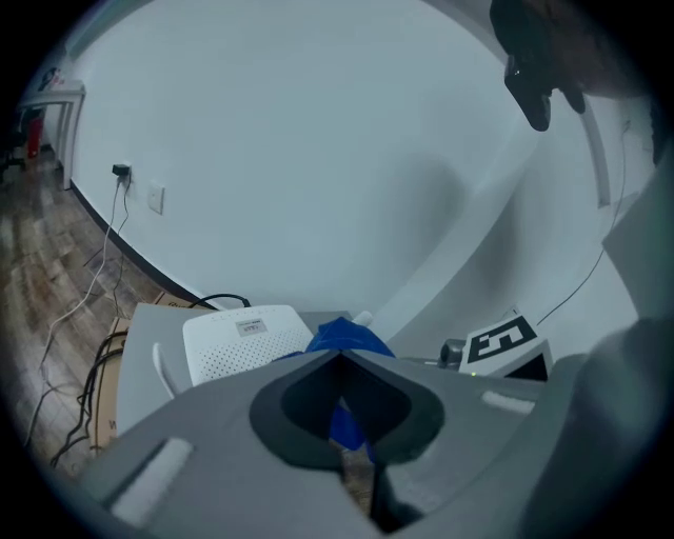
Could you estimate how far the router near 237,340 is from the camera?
Roughly 17.0 centimetres from the viewpoint.
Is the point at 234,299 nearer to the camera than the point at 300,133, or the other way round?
Closer: the point at 300,133
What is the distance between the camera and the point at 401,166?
30.7 centimetres or so.
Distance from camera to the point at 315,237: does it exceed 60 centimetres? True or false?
false
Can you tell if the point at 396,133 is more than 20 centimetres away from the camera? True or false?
true
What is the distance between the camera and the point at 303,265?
42.1 centimetres or so.
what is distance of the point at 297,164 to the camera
Depth: 30.7 centimetres.
